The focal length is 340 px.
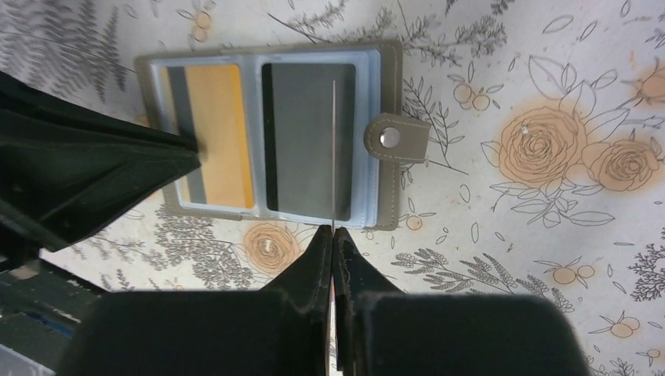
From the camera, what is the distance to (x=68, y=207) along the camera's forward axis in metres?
0.17

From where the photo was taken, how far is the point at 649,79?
154mm

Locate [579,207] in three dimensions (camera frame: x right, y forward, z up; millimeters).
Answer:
(130, 178, -9)

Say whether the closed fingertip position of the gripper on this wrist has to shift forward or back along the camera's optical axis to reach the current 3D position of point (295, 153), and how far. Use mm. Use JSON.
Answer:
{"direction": "forward", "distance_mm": 43}

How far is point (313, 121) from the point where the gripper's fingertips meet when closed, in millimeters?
67

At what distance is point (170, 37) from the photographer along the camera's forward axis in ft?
0.66

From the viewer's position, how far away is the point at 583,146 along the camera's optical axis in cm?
16.9

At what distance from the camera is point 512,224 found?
0.19 m

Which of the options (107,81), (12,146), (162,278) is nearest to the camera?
(12,146)

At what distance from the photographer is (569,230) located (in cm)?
18.3

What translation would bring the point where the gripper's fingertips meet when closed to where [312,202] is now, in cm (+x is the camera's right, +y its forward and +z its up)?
(-1.3, 4.8, 1.2)

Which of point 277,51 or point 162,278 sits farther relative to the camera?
point 162,278

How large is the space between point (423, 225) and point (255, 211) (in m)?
0.10

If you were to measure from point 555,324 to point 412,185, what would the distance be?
6.55 inches

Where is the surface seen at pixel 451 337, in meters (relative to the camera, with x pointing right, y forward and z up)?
(0.010, 0.031, -0.013)

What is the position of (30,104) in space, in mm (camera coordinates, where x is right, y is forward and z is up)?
(-141, 155, 40)

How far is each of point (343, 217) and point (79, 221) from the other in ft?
0.47

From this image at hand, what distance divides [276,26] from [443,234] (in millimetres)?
151

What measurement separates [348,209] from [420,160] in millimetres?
49

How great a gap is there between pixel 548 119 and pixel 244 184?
0.558 ft

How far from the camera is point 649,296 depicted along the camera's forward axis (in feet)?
0.60

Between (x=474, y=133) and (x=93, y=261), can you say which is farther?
(x=93, y=261)

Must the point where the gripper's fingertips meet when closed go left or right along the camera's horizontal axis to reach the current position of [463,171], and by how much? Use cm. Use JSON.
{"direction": "right", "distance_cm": 7.1}

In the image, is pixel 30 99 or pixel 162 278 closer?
pixel 30 99

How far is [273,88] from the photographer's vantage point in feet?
0.61

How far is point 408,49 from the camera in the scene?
173mm

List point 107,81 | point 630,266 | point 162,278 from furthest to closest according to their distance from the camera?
1. point 162,278
2. point 107,81
3. point 630,266
